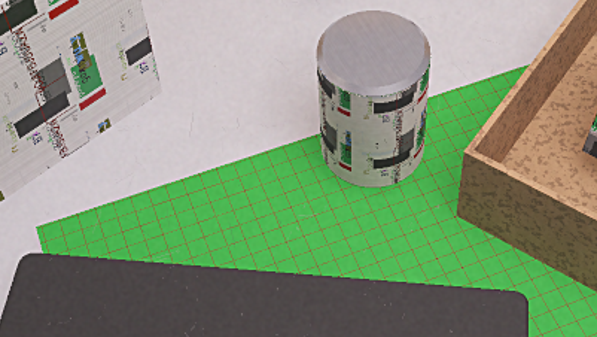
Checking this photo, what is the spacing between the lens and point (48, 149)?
0.78 meters

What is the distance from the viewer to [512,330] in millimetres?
682

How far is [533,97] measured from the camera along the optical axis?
76.0 centimetres

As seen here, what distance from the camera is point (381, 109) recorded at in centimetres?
68.8

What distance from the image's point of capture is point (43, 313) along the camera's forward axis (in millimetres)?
707

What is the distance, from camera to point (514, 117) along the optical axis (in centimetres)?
73.9

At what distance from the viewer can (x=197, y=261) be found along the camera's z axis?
737 millimetres

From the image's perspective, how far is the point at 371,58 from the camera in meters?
0.69

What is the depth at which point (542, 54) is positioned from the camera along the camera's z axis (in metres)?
0.73
